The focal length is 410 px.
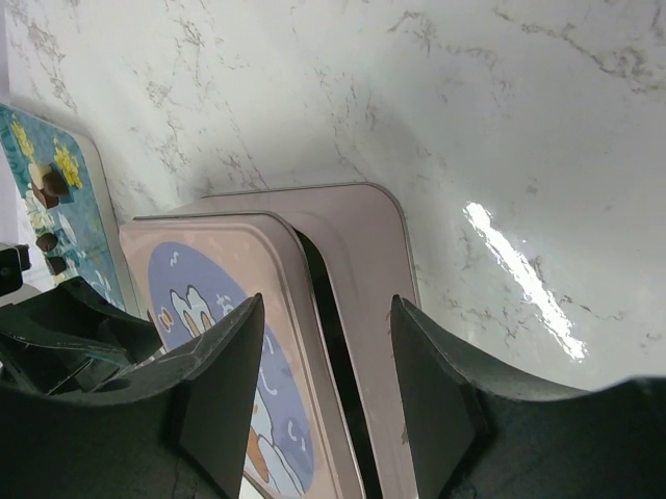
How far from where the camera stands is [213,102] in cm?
25.2

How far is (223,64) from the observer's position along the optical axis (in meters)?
0.234

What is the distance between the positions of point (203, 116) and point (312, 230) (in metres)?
0.154

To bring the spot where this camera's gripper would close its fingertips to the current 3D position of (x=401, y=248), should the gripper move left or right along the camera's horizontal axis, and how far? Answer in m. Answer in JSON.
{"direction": "right", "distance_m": 0.035}

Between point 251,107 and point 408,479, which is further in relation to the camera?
point 251,107

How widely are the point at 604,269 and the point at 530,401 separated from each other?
0.418 ft

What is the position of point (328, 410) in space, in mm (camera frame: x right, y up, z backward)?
(-1, -65, -165)

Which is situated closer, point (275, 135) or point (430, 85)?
point (430, 85)

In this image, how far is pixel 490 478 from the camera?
0.210ft

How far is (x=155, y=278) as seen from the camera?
248 millimetres

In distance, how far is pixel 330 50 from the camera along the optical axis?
0.186 m

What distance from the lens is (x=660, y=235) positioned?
133mm

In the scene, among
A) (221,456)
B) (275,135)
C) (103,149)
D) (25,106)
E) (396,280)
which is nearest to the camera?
(221,456)

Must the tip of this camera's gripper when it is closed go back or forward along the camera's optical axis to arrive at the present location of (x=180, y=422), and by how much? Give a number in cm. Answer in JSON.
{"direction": "back", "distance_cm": 8.1}

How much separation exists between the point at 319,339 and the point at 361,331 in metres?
0.020

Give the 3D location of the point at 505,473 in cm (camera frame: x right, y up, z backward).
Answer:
(2.6, -3.3, -5.9)

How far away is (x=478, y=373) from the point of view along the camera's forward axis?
8.0cm

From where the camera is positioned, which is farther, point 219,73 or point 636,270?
point 219,73

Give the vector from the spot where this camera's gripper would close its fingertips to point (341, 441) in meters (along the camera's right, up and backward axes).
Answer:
(0.006, -0.061, -0.024)

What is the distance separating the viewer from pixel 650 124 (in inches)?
4.90

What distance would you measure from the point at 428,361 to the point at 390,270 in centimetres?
9.4

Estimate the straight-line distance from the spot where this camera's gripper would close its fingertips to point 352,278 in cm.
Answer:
2.1

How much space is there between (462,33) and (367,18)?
0.043 metres

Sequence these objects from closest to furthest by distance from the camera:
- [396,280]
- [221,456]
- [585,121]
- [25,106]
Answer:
[221,456]
[585,121]
[396,280]
[25,106]

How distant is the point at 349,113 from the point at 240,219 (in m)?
0.077

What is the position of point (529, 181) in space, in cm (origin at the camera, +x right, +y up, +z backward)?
(7.5, 2.6, -15.3)

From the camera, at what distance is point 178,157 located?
11.86 inches
